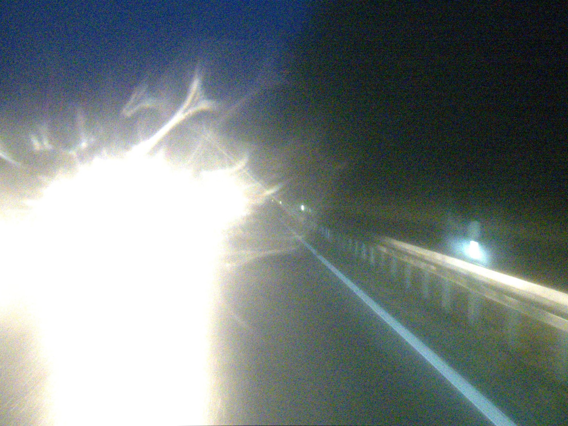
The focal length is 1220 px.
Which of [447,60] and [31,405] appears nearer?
[31,405]

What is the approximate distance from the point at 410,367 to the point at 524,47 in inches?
891

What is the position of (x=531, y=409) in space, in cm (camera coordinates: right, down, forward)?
(179, 141, 880)

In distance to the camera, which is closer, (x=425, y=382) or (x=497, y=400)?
(x=497, y=400)

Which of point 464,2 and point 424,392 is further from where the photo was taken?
point 464,2

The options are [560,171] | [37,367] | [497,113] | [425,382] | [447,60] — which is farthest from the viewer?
[447,60]

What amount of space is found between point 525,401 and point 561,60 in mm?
18395

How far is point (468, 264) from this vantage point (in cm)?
1368

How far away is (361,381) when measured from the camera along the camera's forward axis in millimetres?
9924

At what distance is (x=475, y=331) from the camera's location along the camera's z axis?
1334 cm

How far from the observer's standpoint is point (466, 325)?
14471mm

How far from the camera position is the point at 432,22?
35179mm

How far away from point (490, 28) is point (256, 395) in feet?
80.6

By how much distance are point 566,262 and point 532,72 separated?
17.0 meters

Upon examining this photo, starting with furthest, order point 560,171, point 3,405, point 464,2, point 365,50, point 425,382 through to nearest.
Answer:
1. point 365,50
2. point 464,2
3. point 560,171
4. point 425,382
5. point 3,405

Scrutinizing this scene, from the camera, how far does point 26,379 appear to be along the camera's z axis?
9.89m

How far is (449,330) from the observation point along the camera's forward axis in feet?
45.3

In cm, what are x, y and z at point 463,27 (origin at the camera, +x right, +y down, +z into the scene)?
(550, -566, 3728)

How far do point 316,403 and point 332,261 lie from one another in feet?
60.6

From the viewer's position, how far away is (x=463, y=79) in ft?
128

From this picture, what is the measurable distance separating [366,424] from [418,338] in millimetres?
4701

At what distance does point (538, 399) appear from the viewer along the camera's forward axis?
900 centimetres

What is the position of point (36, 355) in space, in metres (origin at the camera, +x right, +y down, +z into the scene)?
(-2.35, 1.35, 11.51)
